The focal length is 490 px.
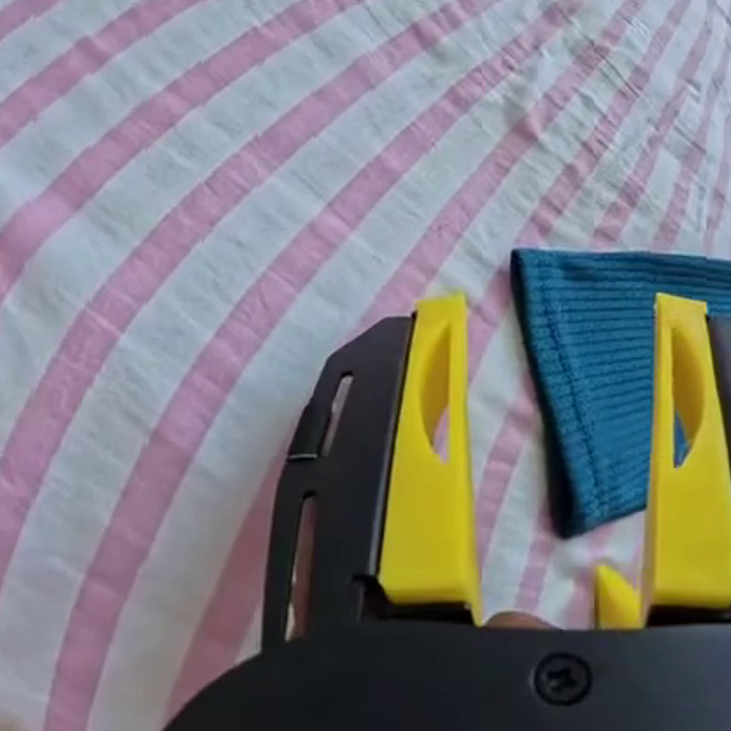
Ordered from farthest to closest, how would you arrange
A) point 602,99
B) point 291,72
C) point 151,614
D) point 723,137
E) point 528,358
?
1. point 723,137
2. point 602,99
3. point 528,358
4. point 291,72
5. point 151,614

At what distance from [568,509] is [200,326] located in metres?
0.230

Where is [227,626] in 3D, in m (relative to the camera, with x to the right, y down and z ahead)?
(-0.068, 0.113, 0.207)

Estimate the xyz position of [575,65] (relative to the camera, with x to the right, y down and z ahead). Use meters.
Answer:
(0.157, -0.245, 0.326)

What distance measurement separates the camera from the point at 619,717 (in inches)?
1.67

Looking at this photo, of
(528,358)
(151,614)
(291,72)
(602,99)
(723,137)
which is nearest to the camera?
(151,614)

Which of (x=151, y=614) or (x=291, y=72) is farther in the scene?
(x=291, y=72)

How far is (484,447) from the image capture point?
0.878 ft

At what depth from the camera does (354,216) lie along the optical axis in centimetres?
25.2

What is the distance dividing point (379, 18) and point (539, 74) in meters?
0.133

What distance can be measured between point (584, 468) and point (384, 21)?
30.7 centimetres

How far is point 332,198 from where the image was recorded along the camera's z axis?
24.8cm

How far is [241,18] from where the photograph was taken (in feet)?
0.765

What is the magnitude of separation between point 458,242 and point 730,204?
1.129 ft

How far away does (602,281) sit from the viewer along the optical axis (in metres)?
0.304

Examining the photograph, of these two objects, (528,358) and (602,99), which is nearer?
(528,358)

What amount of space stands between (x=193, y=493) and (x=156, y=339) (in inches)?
2.56

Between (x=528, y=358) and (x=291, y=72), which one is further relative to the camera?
(x=528, y=358)

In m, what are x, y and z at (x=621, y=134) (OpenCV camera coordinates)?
(0.202, -0.193, 0.336)

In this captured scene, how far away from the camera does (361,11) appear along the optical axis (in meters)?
0.260

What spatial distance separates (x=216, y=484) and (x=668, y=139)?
44.8 centimetres

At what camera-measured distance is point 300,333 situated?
0.236 m

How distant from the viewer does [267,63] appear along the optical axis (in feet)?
0.780
